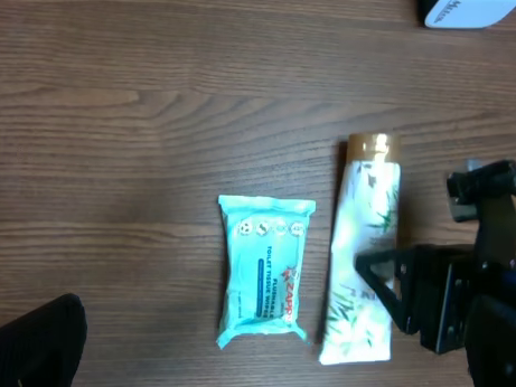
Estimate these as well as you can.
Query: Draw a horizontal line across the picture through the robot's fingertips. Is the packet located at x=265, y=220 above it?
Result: Yes.
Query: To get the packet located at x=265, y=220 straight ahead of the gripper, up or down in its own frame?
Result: It's down in the gripper's frame.
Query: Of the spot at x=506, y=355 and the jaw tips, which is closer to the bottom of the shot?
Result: The spot at x=506, y=355 is nearer the bottom of the shot than the jaw tips.
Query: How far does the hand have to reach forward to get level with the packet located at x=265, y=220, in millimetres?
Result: Close to 203 millimetres.
